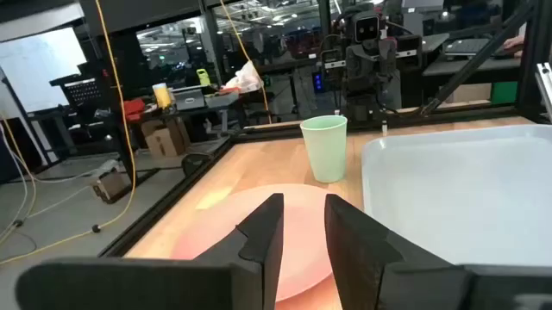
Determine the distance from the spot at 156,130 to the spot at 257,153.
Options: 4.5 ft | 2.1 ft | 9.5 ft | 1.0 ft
9.5 ft
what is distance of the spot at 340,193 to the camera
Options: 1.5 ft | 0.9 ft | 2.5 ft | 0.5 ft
1.5 ft
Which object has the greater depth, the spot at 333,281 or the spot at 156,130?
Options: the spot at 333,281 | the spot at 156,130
the spot at 156,130
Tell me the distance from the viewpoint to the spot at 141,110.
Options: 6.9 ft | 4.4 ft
6.9 ft
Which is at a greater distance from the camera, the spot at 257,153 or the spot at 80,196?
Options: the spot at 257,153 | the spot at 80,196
the spot at 80,196
